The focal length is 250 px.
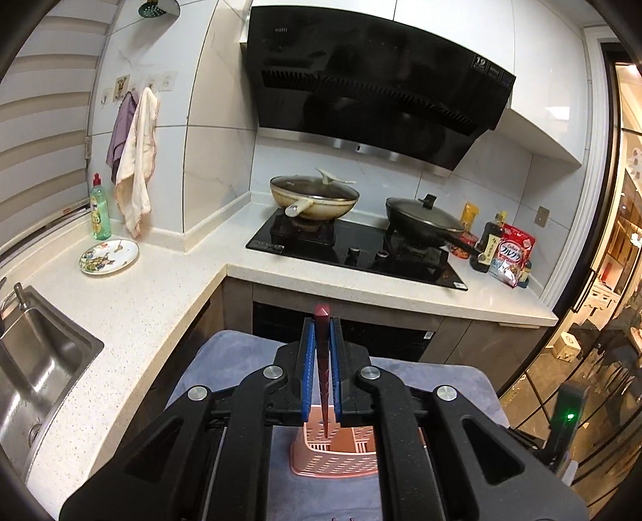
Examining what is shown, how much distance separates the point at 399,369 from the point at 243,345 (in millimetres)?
346

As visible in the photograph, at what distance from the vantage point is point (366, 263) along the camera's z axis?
786mm

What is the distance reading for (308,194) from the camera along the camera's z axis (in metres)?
0.754

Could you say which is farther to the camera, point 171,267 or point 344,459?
point 171,267

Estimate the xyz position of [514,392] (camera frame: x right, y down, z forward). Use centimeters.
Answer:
(115.2, 79.0, 97.2)

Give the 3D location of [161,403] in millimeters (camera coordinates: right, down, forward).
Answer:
(-316, 283, 349)

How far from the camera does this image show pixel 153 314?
412 mm

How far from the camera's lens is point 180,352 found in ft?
1.412

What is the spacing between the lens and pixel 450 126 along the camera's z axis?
2.534ft

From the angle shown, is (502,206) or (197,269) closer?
(197,269)

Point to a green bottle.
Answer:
(99, 209)

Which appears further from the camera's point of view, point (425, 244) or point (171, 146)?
point (425, 244)

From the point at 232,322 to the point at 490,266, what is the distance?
3.565ft

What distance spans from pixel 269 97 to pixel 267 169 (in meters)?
0.368

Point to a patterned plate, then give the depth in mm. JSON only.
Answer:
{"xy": [109, 256], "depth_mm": 511}

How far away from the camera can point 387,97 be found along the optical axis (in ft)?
2.383

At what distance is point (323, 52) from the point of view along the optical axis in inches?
22.25

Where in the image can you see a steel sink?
(36, 368)

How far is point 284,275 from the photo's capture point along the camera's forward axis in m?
0.648

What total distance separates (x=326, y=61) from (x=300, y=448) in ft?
3.025
